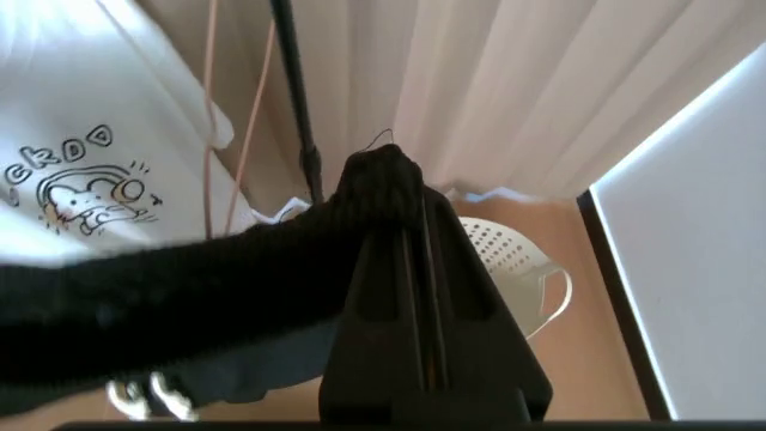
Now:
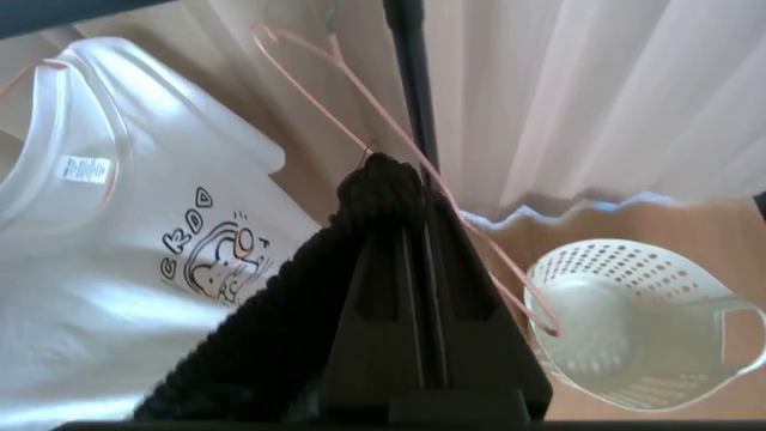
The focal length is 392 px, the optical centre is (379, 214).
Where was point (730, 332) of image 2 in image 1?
[548, 292]
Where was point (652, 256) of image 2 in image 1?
[499, 234]
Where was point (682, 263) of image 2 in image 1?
[519, 239]
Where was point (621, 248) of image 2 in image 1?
[476, 227]
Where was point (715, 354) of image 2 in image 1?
[537, 310]
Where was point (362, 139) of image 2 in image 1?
[252, 107]
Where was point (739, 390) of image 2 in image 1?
[557, 346]
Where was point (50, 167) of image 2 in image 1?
out of view
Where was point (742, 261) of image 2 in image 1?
[566, 247]
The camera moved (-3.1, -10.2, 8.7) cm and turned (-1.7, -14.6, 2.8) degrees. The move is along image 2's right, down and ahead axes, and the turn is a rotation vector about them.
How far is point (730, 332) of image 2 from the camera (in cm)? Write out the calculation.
In image 1: (548, 292)
Lens distortion: small
With the camera's turn undone = (548, 292) rotated by (1.7, 14.6, -2.8) degrees = (687, 279)
Disparity in y = 279 - 332 = -53 px
Pixels from centre = 279 - 214 = 65 px
Depth = (focal length × move down - pixels from centre × move ahead) / disparity = (392 × (-10.2) - 65 × 8.7) / (-53) = (-3998.4 - 565.5) / (-53) = -4563.9 / (-53) = 86.1 cm
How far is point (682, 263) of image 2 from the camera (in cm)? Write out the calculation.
In image 1: (519, 239)
Lens distortion: small
With the camera's turn undone = (519, 239) rotated by (1.7, 14.6, -2.8) degrees = (647, 219)
Disparity in y = 219 - 263 = -44 px
Pixels from centre = 219 - 214 = 5 px
Depth = (focal length × move down - pixels from centre × move ahead) / disparity = (392 × (-10.2) - 5 × 8.7) / (-44) = (-3998.4 - 43.5) / (-44) = -4041.9 / (-44) = 91.9 cm
